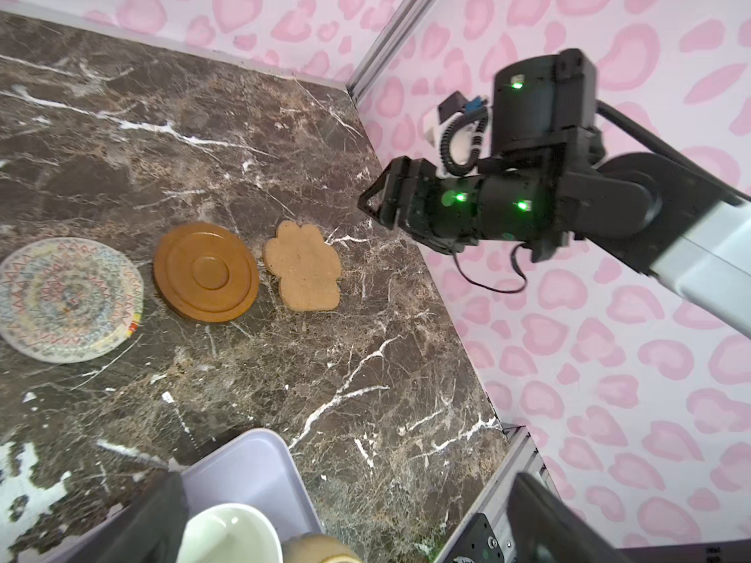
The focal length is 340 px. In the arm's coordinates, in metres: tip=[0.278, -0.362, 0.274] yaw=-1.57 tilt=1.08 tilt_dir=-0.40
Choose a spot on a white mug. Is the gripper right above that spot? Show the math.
White mug: pixel (231, 553)
Going straight down, the gripper lands at: (154, 494)
Offset right in the image ~ 0.067 m
Offset up in the image ~ -0.042 m
Image right, in the arm's axes = (cos(yaw), sin(yaw)) = (cos(-1.57), sin(-1.57)) = (0.001, -1.000)
Image up, in the arm's axes = (-sin(yaw), cos(yaw)) = (1.000, 0.001)
Move = offset right * image right + offset up * image up = 0.067 * (0.001, -1.000) + (-0.042) * (1.000, 0.001) = (-0.042, -0.067) m
Target = tip + move = (0.278, -0.362) + (-0.042, -0.067) = (0.236, -0.429) m
Distance to move = sqrt((-0.042)**2 + (-0.067)**2) = 0.079 m
Lined up (within 0.02 m)? 0.079 >= 0.02, so no
